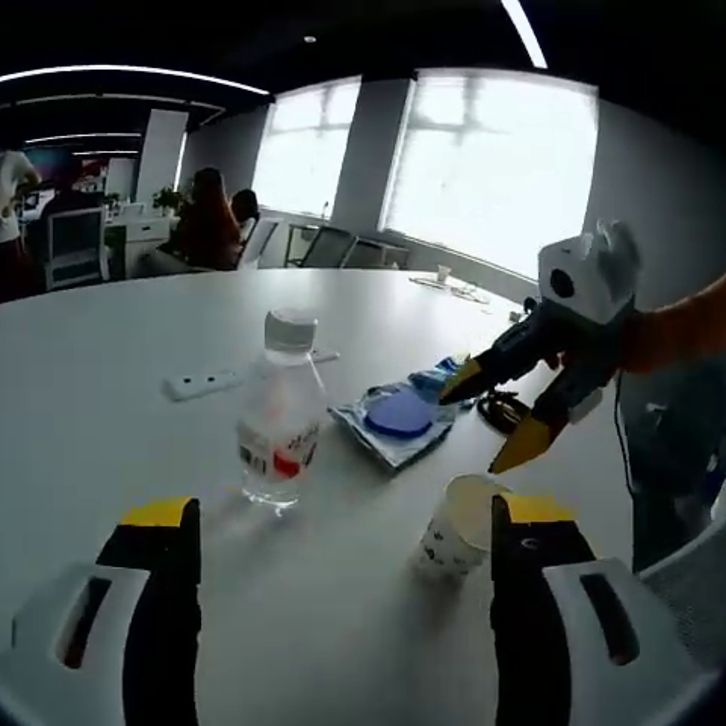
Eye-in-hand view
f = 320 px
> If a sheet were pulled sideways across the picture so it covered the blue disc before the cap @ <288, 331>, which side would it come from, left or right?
right
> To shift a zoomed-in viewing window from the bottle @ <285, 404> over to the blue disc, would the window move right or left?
right
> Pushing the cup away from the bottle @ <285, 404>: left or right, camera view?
right
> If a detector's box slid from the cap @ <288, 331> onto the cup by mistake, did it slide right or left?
right
